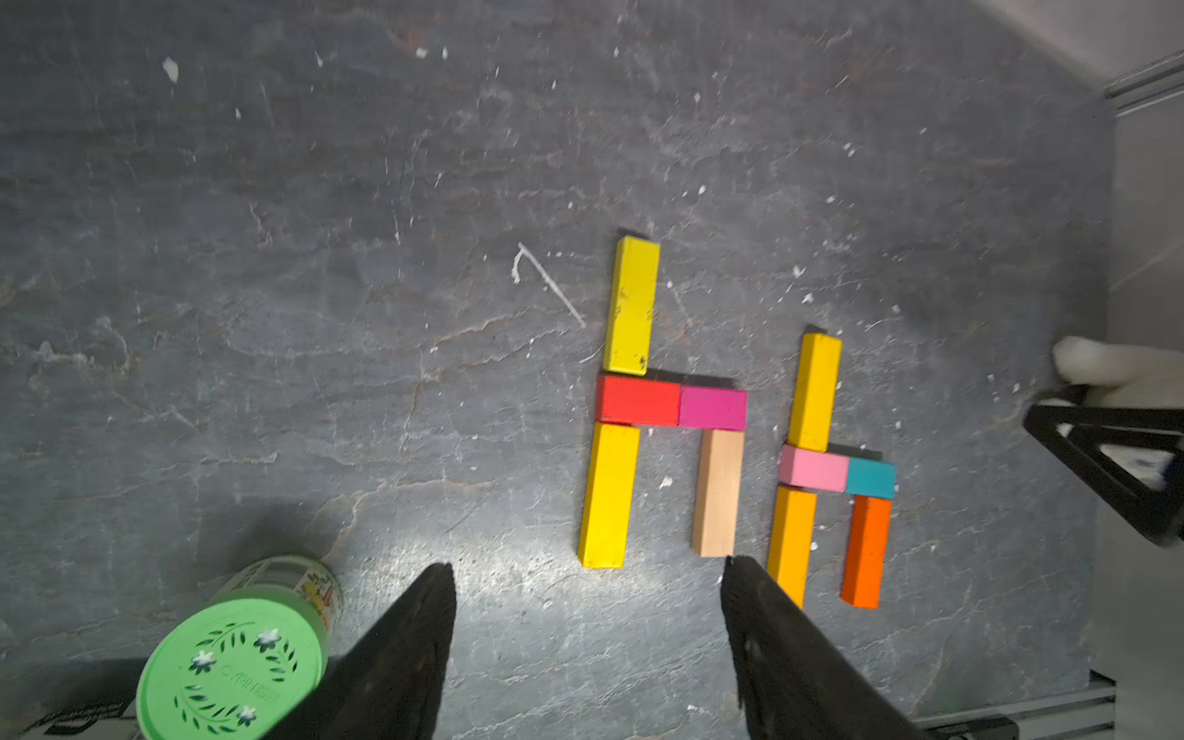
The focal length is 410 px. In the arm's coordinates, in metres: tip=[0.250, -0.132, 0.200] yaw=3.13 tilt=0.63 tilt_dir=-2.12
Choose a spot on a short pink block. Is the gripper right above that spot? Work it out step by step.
Short pink block: at (816, 471)
Spot straight below the gripper: (492, 456)
Gap right in the picture ≈ 0.257 m
Gap up in the picture ≈ -0.026 m
Picture right, in the arm's axes = (cos(yaw), sin(yaw)) = (cos(3.13), sin(3.13)) = (-1.000, 0.012)
Picture up, in the arm's axes = (-sin(yaw), cos(yaw)) = (-0.012, -1.000)
Move = gap right × picture right + gap up × picture up = 0.257 × (-1.000, 0.012) + (-0.026) × (-0.012, -1.000) = (-0.257, 0.029) m
Target = tip + move = (0.250, -0.132) + (-0.257, 0.029) = (-0.007, -0.103) m
Length of the move = √((-0.257)² + 0.029²) = 0.259 m
Lined up (within 0.02 m)? 0.259 ≥ 0.02, so no
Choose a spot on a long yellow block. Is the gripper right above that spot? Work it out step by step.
Long yellow block: at (614, 440)
Spot straight below the gripper: (492, 456)
Gap right in the picture ≈ 0.079 m
Gap up in the picture ≈ 0.007 m
Picture right, in the arm's axes = (cos(yaw), sin(yaw)) = (cos(3.13), sin(3.13)) = (-1.000, 0.012)
Picture up, in the arm's axes = (-sin(yaw), cos(yaw)) = (-0.012, -1.000)
Move = gap right × picture right + gap up × picture up = 0.079 × (-1.000, 0.012) + 0.007 × (-0.012, -1.000) = (-0.079, -0.006) m
Target = tip + move = (0.250, -0.132) + (-0.079, -0.006) = (0.171, -0.138) m
Length of the move = √((-0.079)² + (-0.006)²) = 0.079 m
Lined up (within 0.02 m)? 0.079 ≥ 0.02, so no
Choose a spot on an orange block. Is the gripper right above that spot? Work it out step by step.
Orange block: at (873, 510)
Spot straight below the gripper: (492, 456)
Gap right in the picture ≈ 0.326 m
Gap up in the picture ≈ -0.063 m
Picture right, in the arm's axes = (cos(yaw), sin(yaw)) = (cos(3.13), sin(3.13)) = (-1.000, 0.012)
Picture up, in the arm's axes = (-sin(yaw), cos(yaw)) = (-0.012, -1.000)
Move = gap right × picture right + gap up × picture up = 0.326 × (-1.000, 0.012) + (-0.063) × (-0.012, -1.000) = (-0.325, 0.067) m
Target = tip + move = (0.250, -0.132) + (-0.325, 0.067) = (-0.075, -0.065) m
Length of the move = √((-0.325)² + 0.067²) = 0.332 m
Lined up (within 0.02 m)? 0.332 ≥ 0.02, so no
